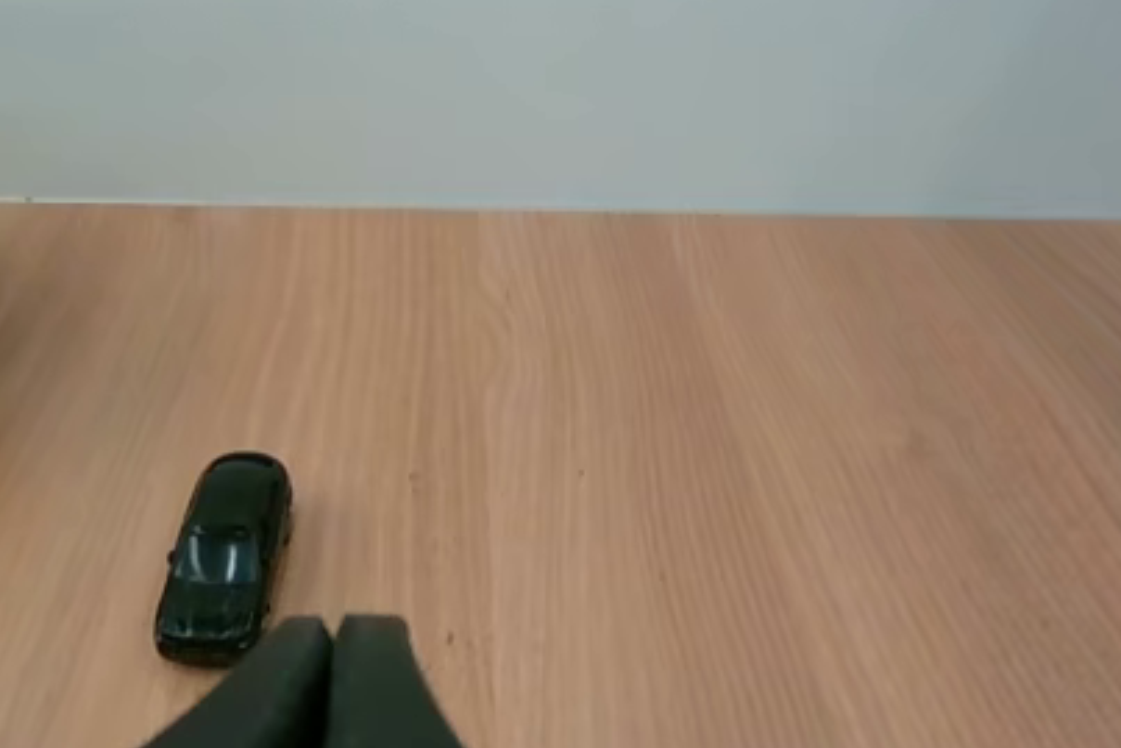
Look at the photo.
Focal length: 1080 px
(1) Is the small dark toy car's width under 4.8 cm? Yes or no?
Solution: Yes
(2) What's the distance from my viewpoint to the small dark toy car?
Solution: Somewhere near 27.7 cm.
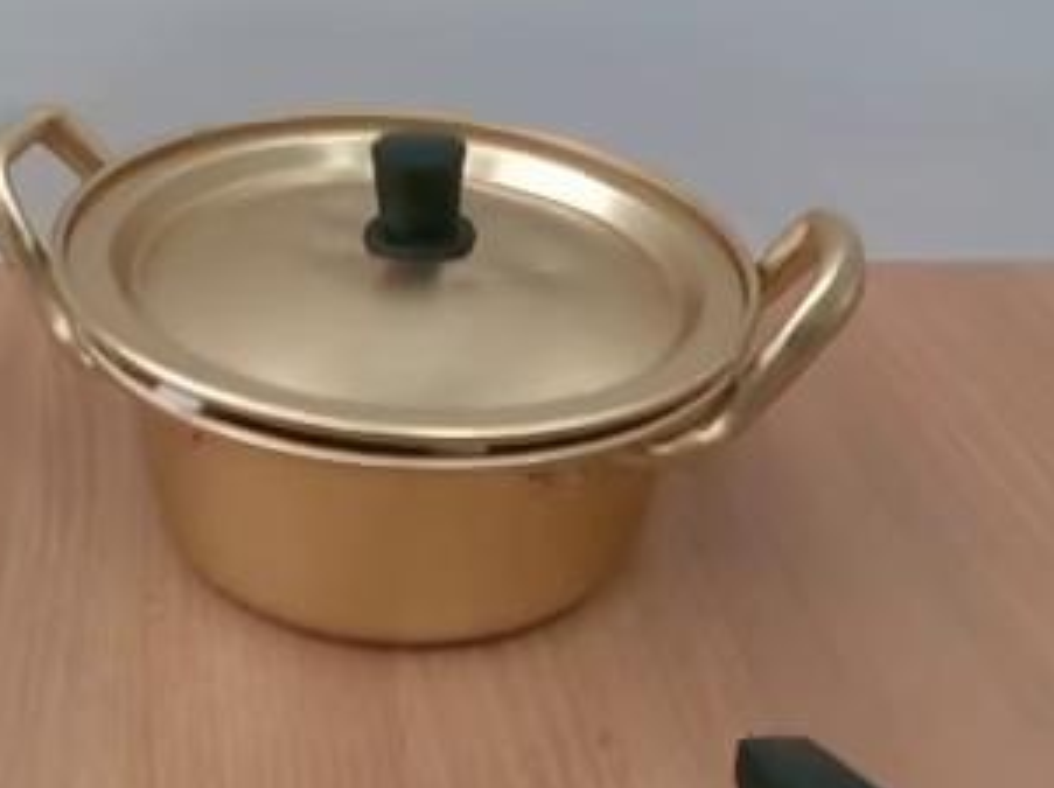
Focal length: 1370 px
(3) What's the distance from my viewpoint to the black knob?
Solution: Somewhere near 32.3 cm.
